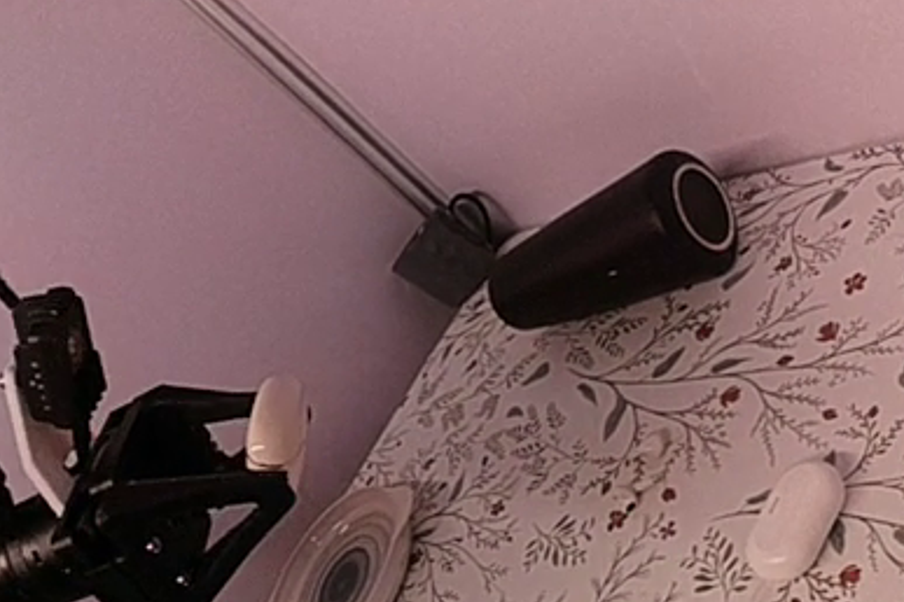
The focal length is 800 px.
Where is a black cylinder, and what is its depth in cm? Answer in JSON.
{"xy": [648, 236], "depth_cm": 53.8}
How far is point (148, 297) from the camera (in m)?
0.73
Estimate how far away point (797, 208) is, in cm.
56.3
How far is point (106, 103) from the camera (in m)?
0.69
